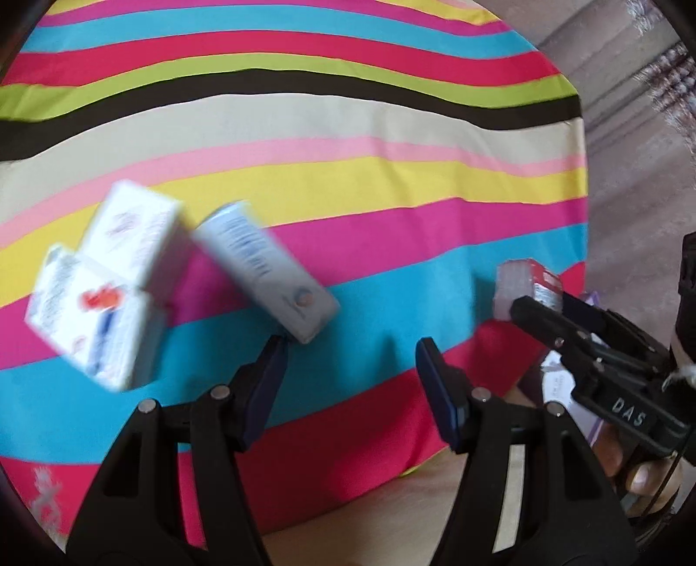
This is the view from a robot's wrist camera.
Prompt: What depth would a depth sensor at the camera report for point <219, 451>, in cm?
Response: 4.7 centimeters.

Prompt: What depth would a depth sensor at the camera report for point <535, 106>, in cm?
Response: 29.8 centimeters.

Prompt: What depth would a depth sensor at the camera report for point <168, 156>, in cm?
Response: 13.3 centimeters.

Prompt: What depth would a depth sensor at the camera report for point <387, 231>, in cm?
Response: 17.9 centimeters.

